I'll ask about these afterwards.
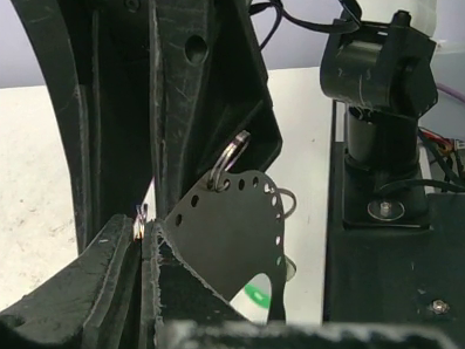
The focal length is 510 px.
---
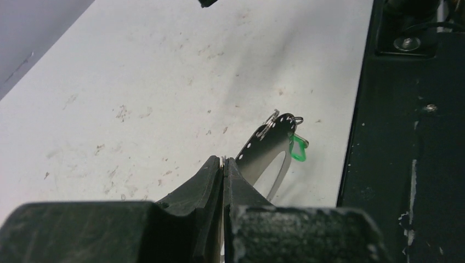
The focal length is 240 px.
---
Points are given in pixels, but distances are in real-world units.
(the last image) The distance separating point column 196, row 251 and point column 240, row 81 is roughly 33.1 centimeters.
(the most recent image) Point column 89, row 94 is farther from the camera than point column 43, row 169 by 6.8 centimeters.
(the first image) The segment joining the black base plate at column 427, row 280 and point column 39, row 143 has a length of 50.0 centimeters.
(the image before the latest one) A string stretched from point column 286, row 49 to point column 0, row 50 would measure 51.0 centimeters.
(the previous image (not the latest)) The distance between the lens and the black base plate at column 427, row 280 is 40.8 centimeters.
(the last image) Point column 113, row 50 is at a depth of 51.1 centimeters.
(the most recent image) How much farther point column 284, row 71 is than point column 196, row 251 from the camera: 29.7 centimeters.
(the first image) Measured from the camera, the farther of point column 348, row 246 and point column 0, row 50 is point column 0, row 50.
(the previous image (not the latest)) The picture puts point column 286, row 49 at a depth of 78.6 centimeters.
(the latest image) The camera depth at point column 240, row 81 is 37.2 centimeters.
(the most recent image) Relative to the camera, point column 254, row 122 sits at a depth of 32.8 centimeters.
